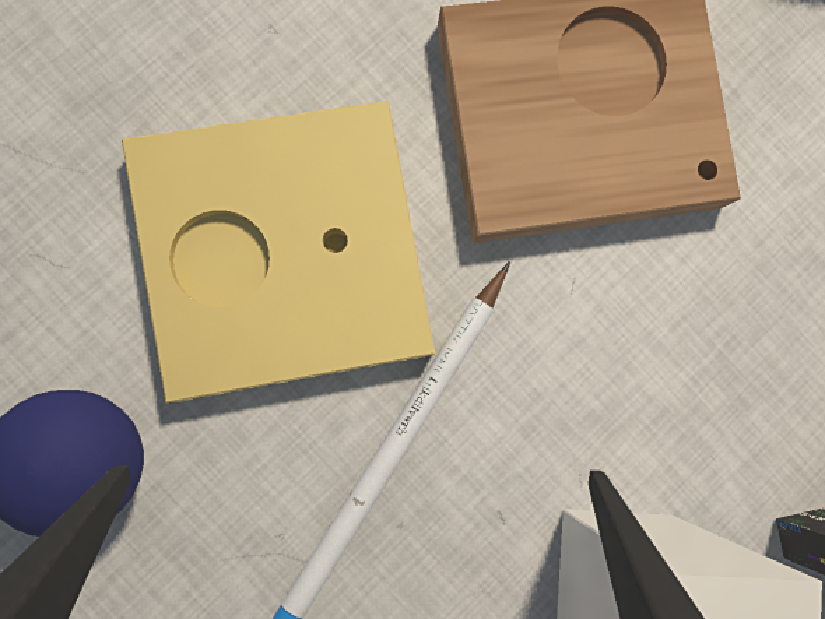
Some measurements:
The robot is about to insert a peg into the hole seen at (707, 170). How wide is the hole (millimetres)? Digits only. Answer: 7
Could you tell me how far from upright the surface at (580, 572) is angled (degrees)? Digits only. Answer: 0
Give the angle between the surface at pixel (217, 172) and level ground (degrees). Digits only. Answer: 0
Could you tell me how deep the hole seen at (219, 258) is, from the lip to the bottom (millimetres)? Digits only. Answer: 5
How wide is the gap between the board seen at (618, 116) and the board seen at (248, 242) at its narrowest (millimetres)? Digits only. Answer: 19
